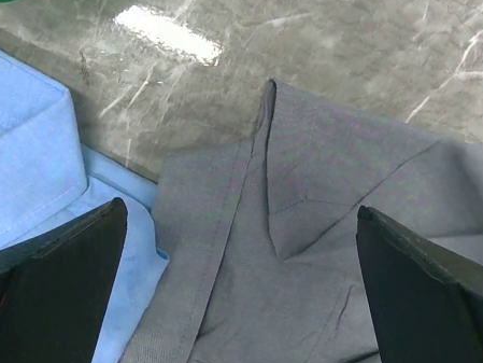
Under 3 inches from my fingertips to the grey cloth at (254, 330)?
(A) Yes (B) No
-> B
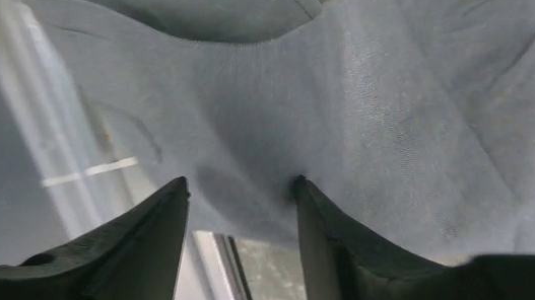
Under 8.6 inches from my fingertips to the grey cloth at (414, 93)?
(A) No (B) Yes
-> B
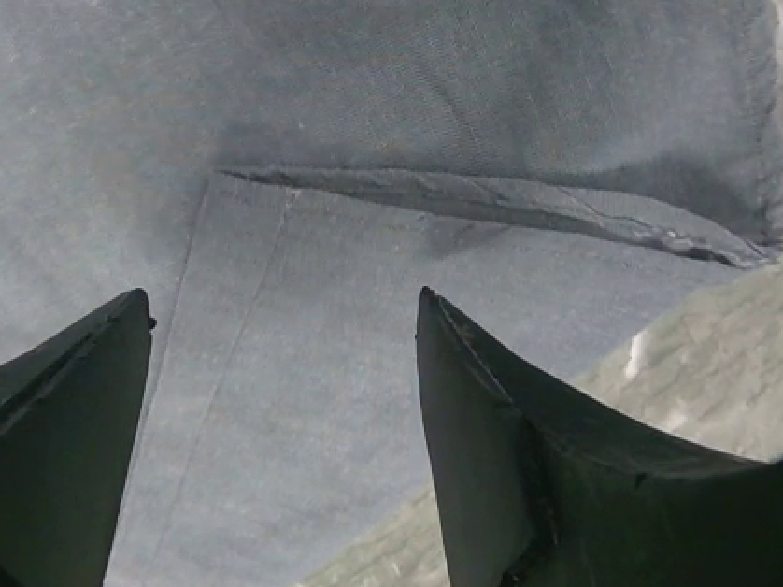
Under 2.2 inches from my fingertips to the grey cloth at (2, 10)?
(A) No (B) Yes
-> A
